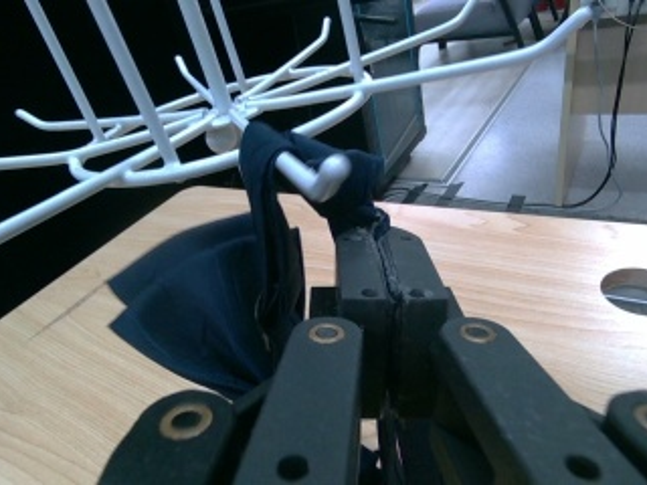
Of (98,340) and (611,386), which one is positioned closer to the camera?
(611,386)

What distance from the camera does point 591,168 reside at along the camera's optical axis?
62.23 inches

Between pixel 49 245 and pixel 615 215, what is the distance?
5.271 feet

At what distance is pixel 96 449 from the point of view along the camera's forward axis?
0.984ft

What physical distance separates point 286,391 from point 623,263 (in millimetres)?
351

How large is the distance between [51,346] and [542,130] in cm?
203.2

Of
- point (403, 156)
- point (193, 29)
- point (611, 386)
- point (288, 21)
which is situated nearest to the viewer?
point (193, 29)

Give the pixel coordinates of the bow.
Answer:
(207,304)

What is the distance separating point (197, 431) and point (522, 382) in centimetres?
4.3

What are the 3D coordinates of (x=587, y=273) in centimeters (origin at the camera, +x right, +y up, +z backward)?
(20.0, -2.4, -32.3)

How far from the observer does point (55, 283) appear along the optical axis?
0.497m

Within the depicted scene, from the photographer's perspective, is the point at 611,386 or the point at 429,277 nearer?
the point at 429,277

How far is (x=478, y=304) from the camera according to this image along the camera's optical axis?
324 mm

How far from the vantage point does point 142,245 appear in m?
0.523

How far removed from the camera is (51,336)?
419mm

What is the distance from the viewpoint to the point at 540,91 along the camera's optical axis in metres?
2.278

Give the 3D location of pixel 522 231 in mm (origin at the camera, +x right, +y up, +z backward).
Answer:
(176, 10, -381)

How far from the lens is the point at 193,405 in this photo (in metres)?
0.059
